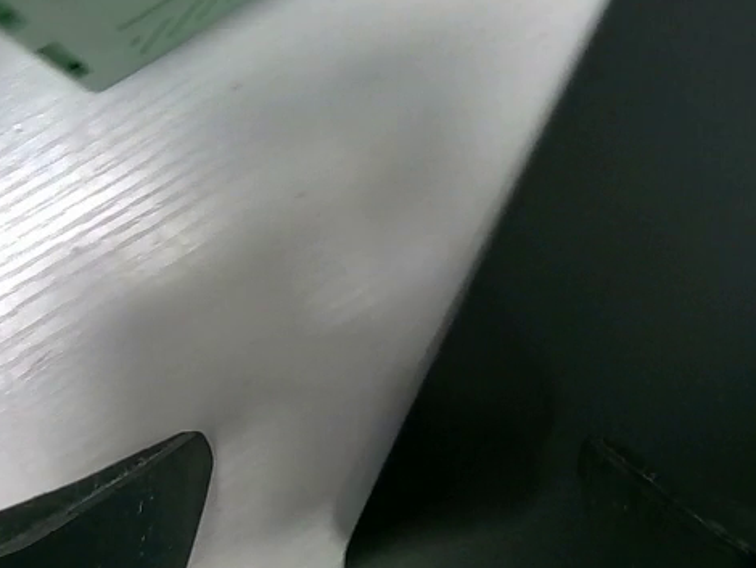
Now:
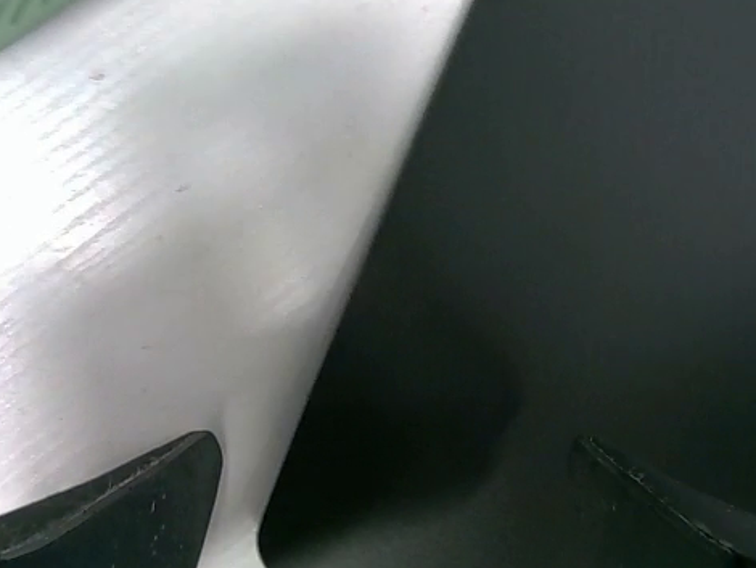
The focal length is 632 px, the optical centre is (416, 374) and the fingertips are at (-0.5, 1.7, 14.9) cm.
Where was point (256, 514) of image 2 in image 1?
[336, 513]
